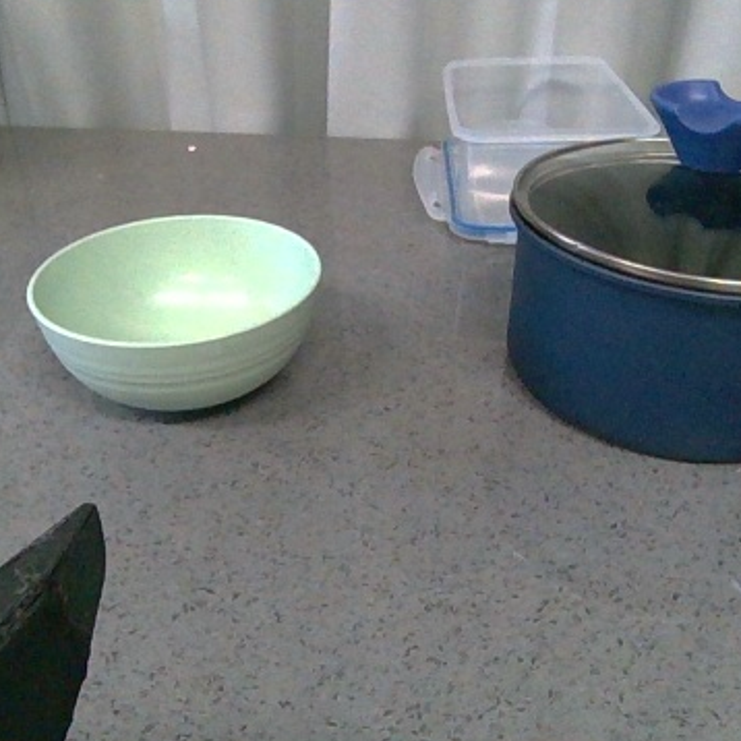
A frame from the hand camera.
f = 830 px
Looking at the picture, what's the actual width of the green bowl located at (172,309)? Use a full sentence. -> The estimated width of the green bowl located at (172,309) is 120 millimeters.
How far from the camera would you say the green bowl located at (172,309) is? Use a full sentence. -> The camera sees the green bowl located at (172,309) at a depth of 428 millimeters.
